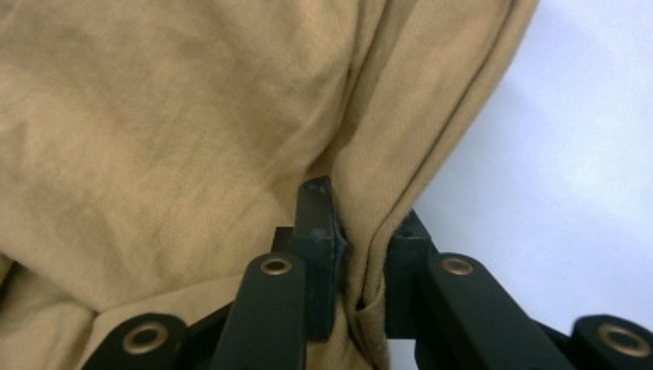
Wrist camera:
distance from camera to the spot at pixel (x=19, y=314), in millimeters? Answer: 88 millimeters.
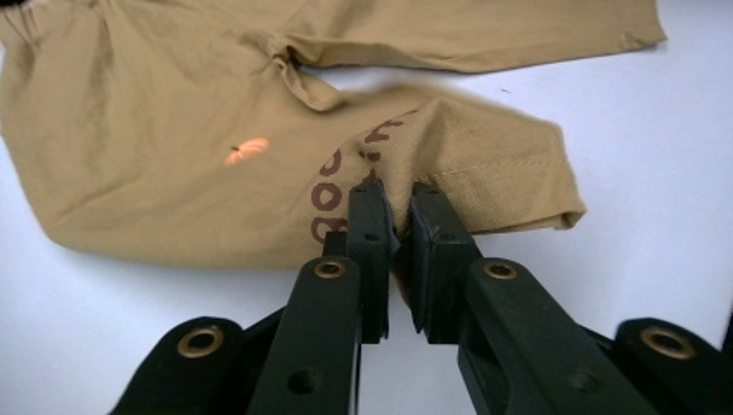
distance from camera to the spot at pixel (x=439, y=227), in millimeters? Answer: 84 millimeters.
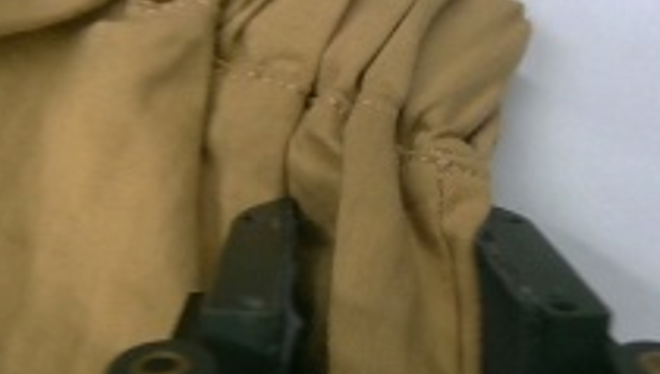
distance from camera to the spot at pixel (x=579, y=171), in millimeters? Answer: 120 millimeters.
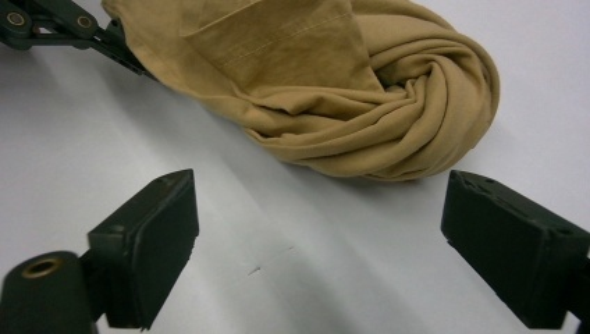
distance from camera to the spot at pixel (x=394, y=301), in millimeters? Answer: 131 millimeters.
